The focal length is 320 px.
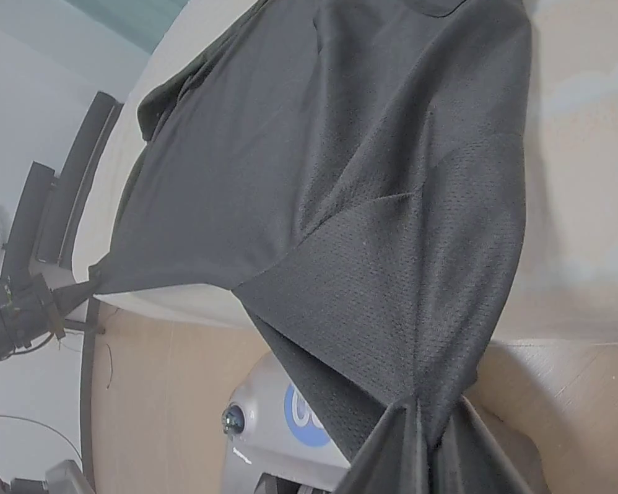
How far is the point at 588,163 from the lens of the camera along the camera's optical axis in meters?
0.087

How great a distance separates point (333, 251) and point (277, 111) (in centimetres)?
15.2

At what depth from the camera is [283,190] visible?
19.9 centimetres

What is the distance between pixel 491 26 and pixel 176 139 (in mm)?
374

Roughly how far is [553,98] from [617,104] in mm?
28

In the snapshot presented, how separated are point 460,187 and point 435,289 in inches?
1.61

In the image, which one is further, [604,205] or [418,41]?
[418,41]

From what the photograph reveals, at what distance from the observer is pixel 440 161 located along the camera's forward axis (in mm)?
123

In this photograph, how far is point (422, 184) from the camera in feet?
0.415

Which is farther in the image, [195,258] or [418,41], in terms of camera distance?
[195,258]

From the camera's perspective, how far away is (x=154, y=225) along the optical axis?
1.134 feet

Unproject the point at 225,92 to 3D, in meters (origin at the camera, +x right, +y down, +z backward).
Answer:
(-0.099, -0.165, -0.342)

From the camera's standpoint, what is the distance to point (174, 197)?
13.09 inches

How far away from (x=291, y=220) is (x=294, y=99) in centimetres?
10.6

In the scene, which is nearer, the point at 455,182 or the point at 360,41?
the point at 455,182

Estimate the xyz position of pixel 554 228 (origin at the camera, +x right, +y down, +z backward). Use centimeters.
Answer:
(9.2, -0.7, -9.7)

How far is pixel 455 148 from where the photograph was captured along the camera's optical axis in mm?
118

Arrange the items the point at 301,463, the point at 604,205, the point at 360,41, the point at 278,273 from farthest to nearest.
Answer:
the point at 301,463
the point at 360,41
the point at 278,273
the point at 604,205

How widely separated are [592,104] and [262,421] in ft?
1.572

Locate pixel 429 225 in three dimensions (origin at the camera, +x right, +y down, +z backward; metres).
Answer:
(0.045, -0.008, -0.117)

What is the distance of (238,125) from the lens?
0.286 m

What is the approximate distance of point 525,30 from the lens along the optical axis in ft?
0.359

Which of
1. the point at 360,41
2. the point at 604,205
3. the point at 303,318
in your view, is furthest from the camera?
the point at 360,41
